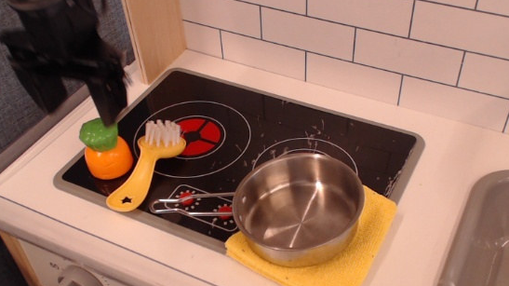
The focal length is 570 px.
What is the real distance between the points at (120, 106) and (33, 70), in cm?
6.8
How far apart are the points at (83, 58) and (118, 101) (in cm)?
5.2
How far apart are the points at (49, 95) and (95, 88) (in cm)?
6.7
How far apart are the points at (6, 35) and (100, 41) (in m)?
0.074
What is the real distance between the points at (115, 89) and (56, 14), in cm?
6.6
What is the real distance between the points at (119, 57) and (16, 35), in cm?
8.8
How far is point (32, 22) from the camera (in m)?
0.386
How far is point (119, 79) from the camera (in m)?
0.412
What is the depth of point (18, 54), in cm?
42.6
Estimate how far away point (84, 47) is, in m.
0.408
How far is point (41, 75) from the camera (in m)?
0.440
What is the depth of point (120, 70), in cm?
40.9
